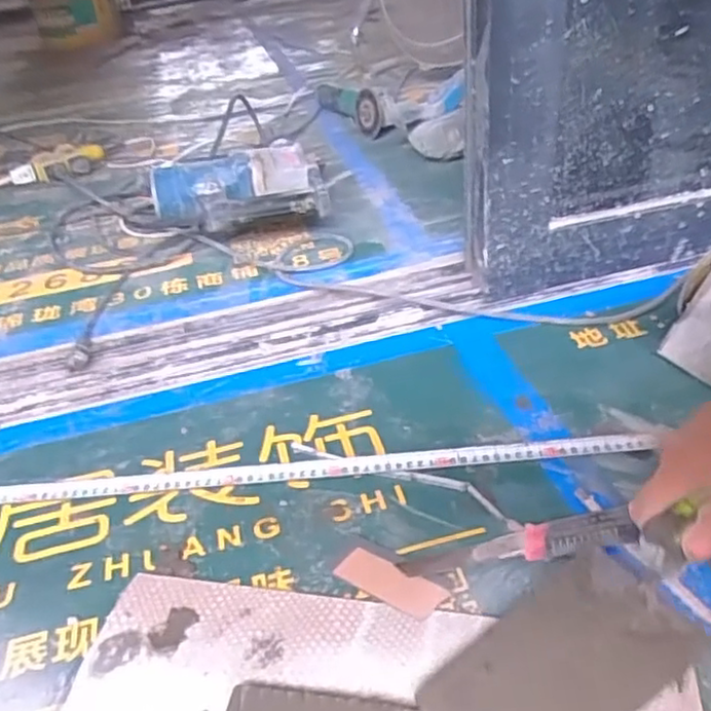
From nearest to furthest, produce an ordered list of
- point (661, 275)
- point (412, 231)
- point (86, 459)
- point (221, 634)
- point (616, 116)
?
point (221, 634) → point (86, 459) → point (616, 116) → point (661, 275) → point (412, 231)

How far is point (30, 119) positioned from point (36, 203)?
0.55 meters

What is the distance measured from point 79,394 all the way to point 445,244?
498 mm

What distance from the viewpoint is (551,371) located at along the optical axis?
2.368ft

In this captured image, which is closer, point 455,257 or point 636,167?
point 636,167

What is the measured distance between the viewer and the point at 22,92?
5.671 feet

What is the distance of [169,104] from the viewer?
1.60m

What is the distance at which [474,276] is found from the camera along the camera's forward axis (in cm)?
85.0

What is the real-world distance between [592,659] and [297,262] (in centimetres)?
61.9

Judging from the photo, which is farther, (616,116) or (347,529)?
(616,116)

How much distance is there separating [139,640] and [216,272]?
0.52m

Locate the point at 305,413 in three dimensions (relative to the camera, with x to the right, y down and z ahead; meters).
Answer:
(-0.052, 0.060, 0.710)

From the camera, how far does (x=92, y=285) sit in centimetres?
92.0

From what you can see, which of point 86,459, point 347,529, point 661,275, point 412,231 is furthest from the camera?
point 412,231

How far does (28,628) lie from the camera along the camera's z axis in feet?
1.76

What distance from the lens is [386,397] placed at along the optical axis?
0.72 m

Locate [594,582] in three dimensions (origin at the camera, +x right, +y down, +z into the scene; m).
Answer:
(0.166, 0.158, 0.475)

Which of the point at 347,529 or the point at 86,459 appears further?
the point at 86,459

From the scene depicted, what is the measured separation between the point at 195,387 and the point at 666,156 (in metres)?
0.61

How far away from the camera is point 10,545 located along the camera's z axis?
606 millimetres

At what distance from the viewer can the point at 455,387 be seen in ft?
2.36

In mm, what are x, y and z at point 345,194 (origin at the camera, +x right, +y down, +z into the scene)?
(-16, -258, 1093)

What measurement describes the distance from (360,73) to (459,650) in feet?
4.78
